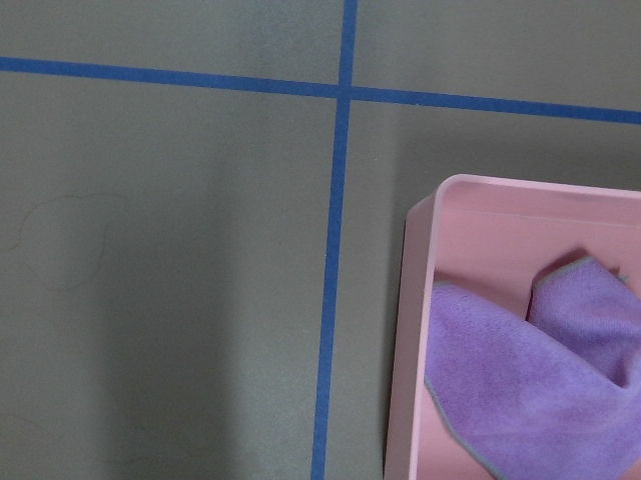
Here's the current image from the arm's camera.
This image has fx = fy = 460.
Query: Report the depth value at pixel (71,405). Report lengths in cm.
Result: about 34.1 cm
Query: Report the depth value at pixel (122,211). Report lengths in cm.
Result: about 34.1 cm
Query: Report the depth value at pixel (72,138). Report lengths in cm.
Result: about 33.8 cm
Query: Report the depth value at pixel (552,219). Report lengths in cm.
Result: about 35.7 cm
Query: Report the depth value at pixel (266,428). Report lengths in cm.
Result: about 34.9 cm
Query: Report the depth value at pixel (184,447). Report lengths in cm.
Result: about 34.6 cm
